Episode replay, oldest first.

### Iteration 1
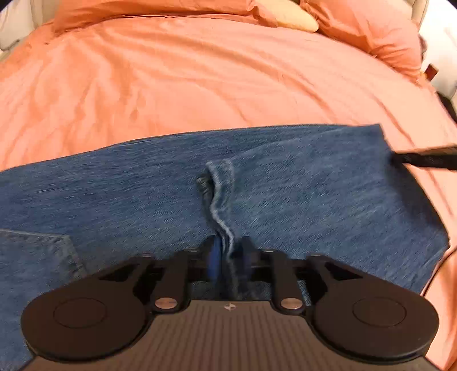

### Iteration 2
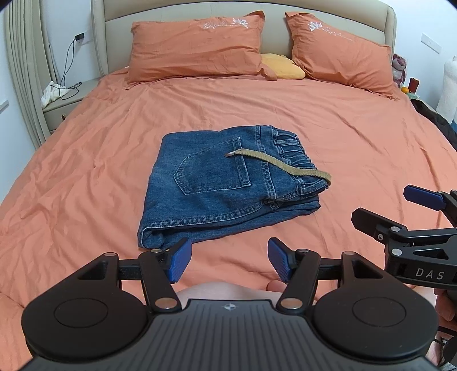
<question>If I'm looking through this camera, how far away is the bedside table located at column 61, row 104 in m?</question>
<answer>0.982</answer>
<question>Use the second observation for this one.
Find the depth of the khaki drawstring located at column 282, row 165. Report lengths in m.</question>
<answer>0.380</answer>
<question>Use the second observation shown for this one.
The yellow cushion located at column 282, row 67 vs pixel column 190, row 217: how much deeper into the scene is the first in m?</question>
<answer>0.568</answer>
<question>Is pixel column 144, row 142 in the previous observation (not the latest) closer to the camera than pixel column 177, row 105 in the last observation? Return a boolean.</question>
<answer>true</answer>
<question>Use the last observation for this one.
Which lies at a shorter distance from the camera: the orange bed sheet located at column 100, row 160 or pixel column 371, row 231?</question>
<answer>pixel column 371, row 231</answer>
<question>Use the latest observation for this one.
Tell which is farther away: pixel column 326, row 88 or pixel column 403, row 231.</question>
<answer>pixel column 326, row 88</answer>
